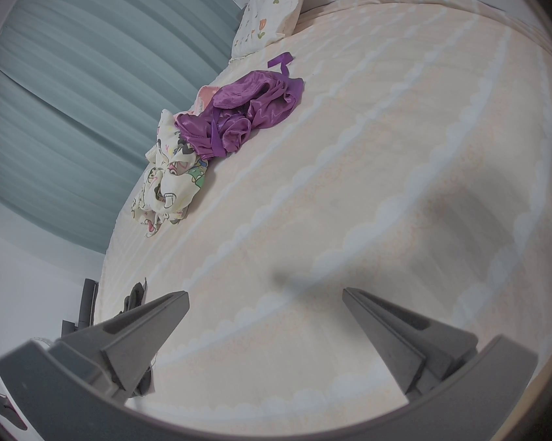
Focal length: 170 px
Q: Q: distance between the surface at x=136, y=149 and the surface at x=393, y=147? Roughly is fine.
A: 180 cm
Q: Q: distance between the surface at x=114, y=133 and the surface at x=312, y=233? Roughly is fine.
A: 179 cm
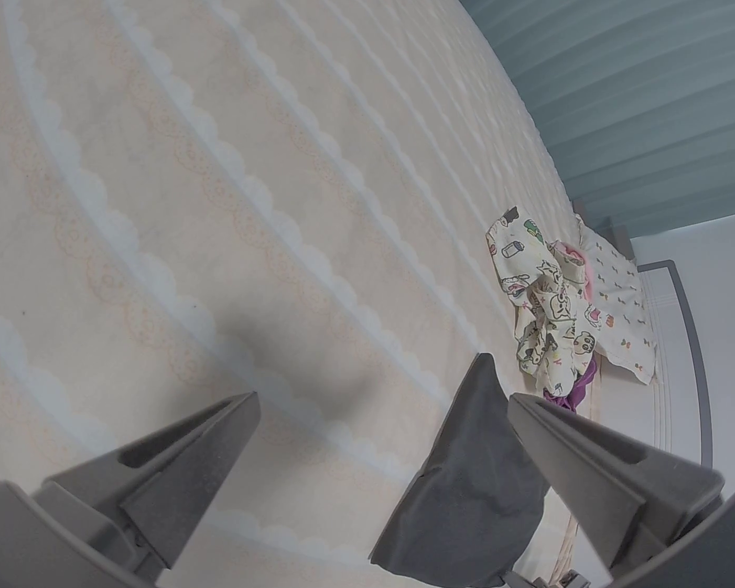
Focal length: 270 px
Q: Q: distance between the surface at x=600, y=378 and the surface at x=552, y=155? Roughly is fine.
A: 115 cm
Q: Q: distance between the surface at x=269, y=106 and the surface at x=181, y=183? Roughly is fine.
A: 9 cm
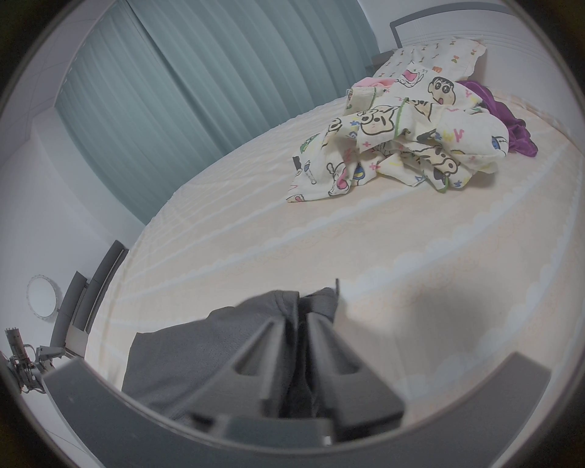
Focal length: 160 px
Q: Q: distance between the surface at x=328, y=244 and the surface at x=374, y=266? Roughly is fine.
A: 5 cm
Q: Q: distance between the surface at x=231, y=126 and the surface at x=302, y=175? Roughly is fine.
A: 134 cm
